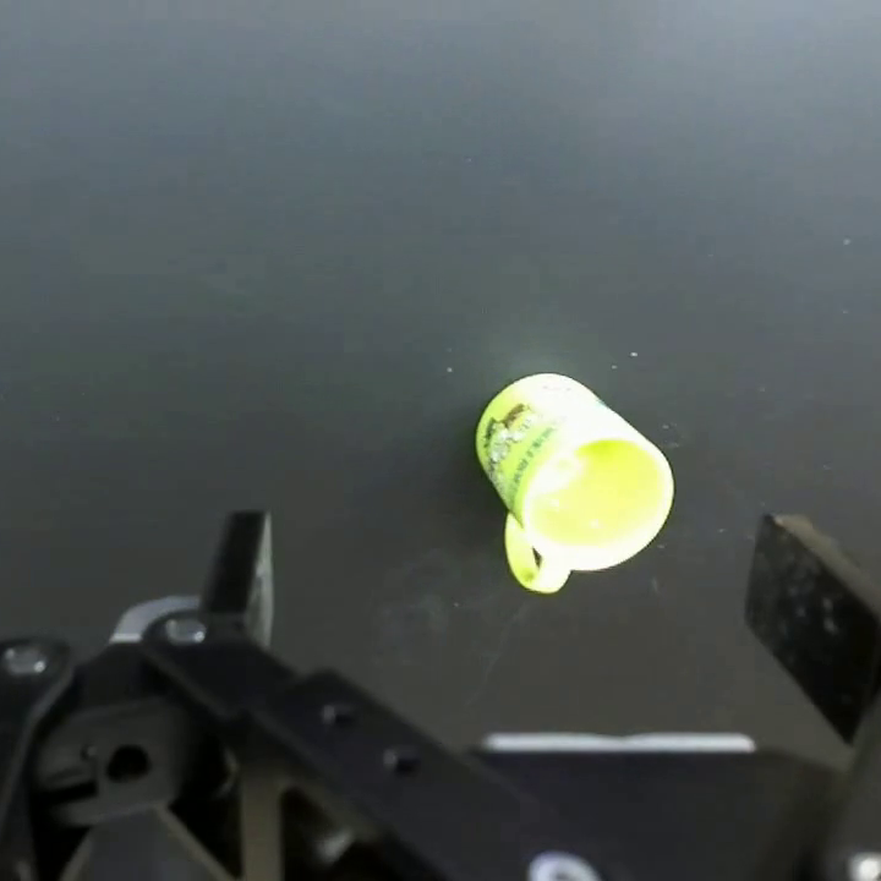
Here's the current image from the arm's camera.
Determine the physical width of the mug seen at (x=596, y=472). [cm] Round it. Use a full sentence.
The span of the mug seen at (x=596, y=472) from edge to edge is 9 centimeters.
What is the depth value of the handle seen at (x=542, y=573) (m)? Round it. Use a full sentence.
From where the picture was taken, the handle seen at (x=542, y=573) is about 0.54 meters away.
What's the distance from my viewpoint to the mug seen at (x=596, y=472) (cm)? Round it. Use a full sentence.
In this image, the depth of the mug seen at (x=596, y=472) is roughly 53 centimeters.
